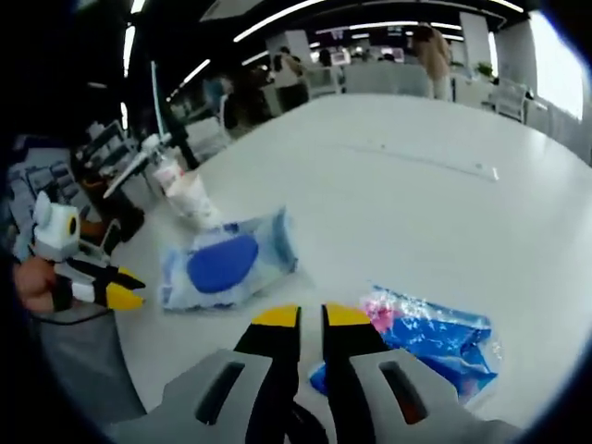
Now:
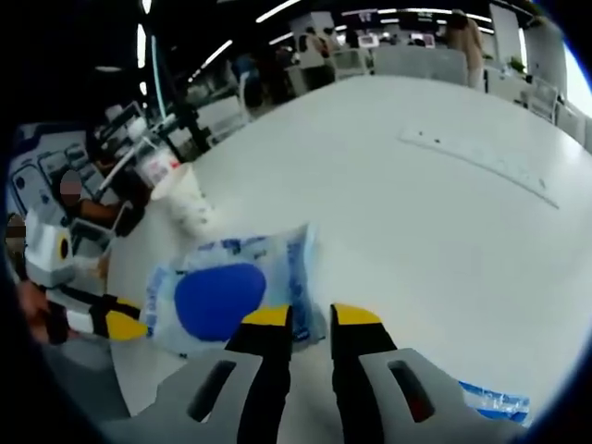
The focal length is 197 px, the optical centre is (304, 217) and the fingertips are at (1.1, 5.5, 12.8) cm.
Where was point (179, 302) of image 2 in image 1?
[191, 272]
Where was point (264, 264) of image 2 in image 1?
[256, 235]
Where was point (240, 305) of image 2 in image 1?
[240, 263]
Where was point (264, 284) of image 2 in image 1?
[256, 247]
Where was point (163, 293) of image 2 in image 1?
[176, 270]
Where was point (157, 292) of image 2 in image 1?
[172, 270]
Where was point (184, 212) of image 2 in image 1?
[192, 208]
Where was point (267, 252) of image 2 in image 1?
[258, 228]
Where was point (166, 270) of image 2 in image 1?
[179, 252]
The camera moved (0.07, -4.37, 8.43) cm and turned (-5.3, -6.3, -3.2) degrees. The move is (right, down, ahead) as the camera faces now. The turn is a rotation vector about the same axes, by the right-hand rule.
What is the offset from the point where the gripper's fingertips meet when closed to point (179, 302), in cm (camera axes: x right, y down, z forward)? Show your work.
Same point in image 1: (191, 272)
Lens distortion: too large to triangulate
Depth: about 15.8 cm
Right of the camera: about -12.7 cm
Down from the camera: about 8.7 cm
Offset = (right, down, depth) - fingertips = (-12.7, 8.7, 15.8) - (1.1, 5.5, 12.8) = (-13.8, 3.2, 3.0) cm
Between the fingers? no
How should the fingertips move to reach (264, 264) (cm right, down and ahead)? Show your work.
Same point in image 1: (256, 235)
Lens distortion: small
Without the rotation = (256, 235) rotated by (5.3, 6.3, 3.2) degrees = (278, 214)
Parallax in y = 214 - 264 = -50 px
Pixels from centre = 214 - 217 = -3 px
Depth = (focal length * move down - pixels from centre * move ahead) / parallax = (197 * (-4.37) - (-3) * 8.43) / (-50) = (-860.89 - (-25.29)) / (-50) = -835.6 / (-50) = 16.7 cm
Right of the camera: about -3.5 cm
Down from the camera: about 4.1 cm
Offset = (right, down, depth) - fingertips = (-3.5, 4.1, 16.7) - (1.1, 5.5, 12.8) = (-4.6, -1.4, 3.9) cm
Between the fingers? no
